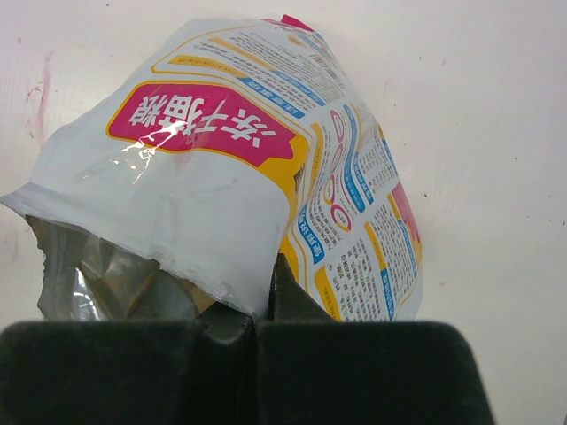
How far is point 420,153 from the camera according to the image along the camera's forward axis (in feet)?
1.344

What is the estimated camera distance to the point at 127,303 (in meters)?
0.125

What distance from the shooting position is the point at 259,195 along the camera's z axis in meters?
0.126

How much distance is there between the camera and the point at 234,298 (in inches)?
3.72

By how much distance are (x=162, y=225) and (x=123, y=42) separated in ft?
1.194

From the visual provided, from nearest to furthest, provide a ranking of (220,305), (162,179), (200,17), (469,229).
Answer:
1. (220,305)
2. (162,179)
3. (200,17)
4. (469,229)

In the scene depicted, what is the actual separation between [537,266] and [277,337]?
503 millimetres

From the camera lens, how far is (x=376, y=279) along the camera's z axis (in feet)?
0.696

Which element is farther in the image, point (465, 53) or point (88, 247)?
point (465, 53)

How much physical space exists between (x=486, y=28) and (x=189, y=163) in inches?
16.92

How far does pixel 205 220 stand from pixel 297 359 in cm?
8.8

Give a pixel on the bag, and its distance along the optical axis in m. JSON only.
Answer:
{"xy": [230, 185], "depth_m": 0.122}

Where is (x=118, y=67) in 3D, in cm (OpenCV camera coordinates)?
(-19.0, -16.6, 39.0)

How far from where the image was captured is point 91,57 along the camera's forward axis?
0.388 metres

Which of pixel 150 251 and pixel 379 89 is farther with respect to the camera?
pixel 379 89

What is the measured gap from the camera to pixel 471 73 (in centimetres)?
40.4

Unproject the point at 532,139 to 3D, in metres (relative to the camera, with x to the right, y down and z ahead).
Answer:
(0.296, -0.090, 0.412)

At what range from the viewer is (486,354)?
0.433m
